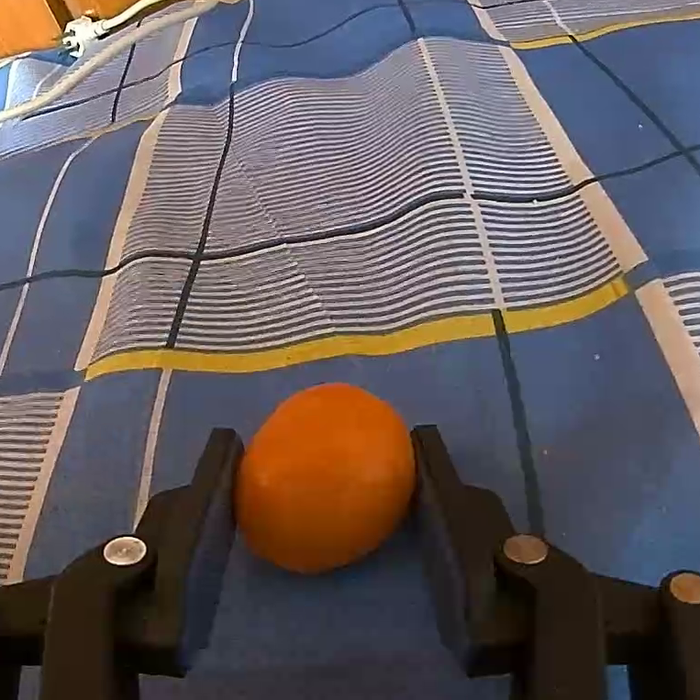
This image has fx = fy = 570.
- Set the gripper width for the orange at pixel x=326, y=478: how wide is it?
A. 3.3 cm B. 5.9 cm C. 1.8 cm
- A.
- Let me know the depth of the orange at pixel x=326, y=478.
A. 5.5 cm B. 9.9 cm
- B.
